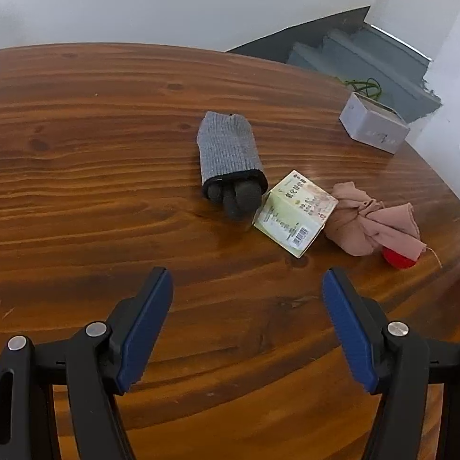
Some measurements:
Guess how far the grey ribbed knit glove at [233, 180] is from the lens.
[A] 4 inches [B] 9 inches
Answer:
B
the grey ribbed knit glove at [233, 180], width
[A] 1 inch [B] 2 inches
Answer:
B
